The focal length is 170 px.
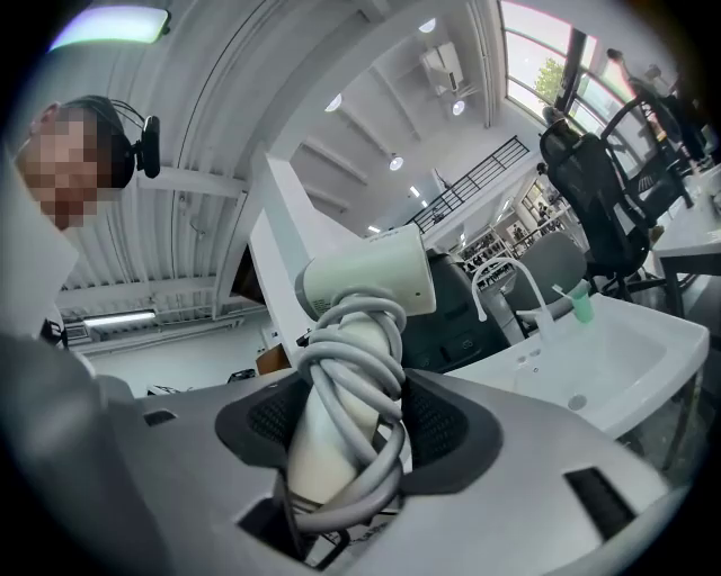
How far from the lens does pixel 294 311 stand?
1.667 m

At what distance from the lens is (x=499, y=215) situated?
515.0 cm

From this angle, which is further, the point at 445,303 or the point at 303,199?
the point at 303,199

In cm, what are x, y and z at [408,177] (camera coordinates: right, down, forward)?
(183.9, -400.0, 554.4)

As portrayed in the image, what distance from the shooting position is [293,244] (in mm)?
857

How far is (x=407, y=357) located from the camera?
2.827ft

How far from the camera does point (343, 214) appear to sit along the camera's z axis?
20.920 feet

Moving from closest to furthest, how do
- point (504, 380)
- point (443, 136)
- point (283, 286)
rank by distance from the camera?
point (504, 380)
point (283, 286)
point (443, 136)

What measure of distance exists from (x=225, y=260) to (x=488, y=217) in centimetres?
767.0

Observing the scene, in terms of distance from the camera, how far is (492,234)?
4907 millimetres

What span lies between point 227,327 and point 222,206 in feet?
10.386

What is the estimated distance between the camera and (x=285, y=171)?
3.660 ft

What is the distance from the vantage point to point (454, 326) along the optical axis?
2.408 feet

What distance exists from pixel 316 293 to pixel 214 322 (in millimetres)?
4298

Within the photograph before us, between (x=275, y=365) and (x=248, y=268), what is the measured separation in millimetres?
1602

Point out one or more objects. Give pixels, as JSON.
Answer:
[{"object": "grey cord", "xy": [361, 371]}]

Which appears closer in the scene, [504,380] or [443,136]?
[504,380]

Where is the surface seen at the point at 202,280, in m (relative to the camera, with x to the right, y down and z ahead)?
(-2.463, -0.067, 2.116)
